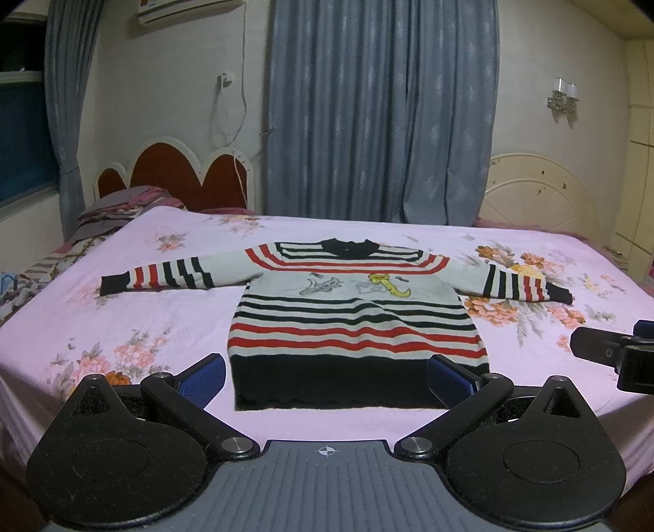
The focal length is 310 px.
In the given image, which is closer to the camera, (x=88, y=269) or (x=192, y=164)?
(x=88, y=269)

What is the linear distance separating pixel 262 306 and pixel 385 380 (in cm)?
25.7

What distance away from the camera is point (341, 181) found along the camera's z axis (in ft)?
6.248

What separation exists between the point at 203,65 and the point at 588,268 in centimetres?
238.7

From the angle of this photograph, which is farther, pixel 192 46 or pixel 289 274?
pixel 192 46

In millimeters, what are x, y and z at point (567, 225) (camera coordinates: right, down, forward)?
(2082, -501, 2011)

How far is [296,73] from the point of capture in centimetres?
157.8

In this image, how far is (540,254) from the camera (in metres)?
0.828

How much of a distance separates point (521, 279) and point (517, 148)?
1.720m

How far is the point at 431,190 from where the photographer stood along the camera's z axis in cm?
186.0

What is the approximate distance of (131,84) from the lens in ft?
5.106

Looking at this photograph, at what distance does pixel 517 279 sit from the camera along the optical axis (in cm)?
66.8

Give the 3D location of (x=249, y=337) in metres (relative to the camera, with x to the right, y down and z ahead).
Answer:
(-0.122, 0.084, 0.461)

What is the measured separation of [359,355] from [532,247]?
2.701 feet

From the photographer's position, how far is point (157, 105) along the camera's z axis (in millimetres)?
1656

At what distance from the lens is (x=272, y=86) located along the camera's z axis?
1.617m

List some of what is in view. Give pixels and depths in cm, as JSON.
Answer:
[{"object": "wide bed", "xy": [122, 327], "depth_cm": 44.8}, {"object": "striped knitted sweater", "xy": [355, 323], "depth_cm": 50.8}]

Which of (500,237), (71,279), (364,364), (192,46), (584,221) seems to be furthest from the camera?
(584,221)
